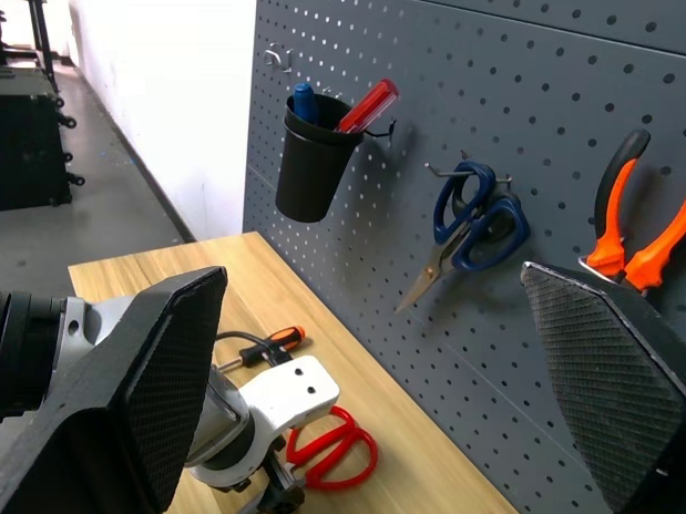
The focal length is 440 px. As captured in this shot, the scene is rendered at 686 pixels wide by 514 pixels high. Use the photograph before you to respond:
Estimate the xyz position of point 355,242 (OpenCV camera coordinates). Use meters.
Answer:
(0.016, -0.020, 0.571)

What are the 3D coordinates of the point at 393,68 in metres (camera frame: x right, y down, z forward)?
(0.052, -0.192, 0.440)

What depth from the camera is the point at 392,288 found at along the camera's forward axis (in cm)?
52.9

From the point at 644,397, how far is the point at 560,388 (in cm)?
2.6

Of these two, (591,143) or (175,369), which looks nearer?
(175,369)

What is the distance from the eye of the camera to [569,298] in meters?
0.09

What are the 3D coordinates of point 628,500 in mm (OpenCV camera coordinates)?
(46, 39, 71)

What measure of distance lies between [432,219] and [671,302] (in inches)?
8.32

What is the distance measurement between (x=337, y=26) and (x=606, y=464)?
0.52 metres

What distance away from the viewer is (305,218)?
1.662 ft

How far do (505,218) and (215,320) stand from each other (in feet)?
1.02

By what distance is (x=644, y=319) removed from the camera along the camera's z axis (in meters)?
0.07

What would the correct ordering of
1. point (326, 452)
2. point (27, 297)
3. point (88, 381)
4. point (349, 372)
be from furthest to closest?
point (349, 372) → point (326, 452) → point (27, 297) → point (88, 381)

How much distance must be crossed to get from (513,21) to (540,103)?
0.07m

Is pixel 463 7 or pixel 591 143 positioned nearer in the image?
pixel 591 143

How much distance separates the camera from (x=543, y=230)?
350 millimetres

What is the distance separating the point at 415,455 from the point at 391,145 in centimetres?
32.5

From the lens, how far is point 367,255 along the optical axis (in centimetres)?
55.5

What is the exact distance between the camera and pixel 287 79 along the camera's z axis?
0.60 meters

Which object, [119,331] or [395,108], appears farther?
[395,108]

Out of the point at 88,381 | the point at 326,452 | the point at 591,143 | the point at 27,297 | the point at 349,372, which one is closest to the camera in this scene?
the point at 88,381

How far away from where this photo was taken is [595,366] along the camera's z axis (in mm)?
78

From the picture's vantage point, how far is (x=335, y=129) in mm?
433
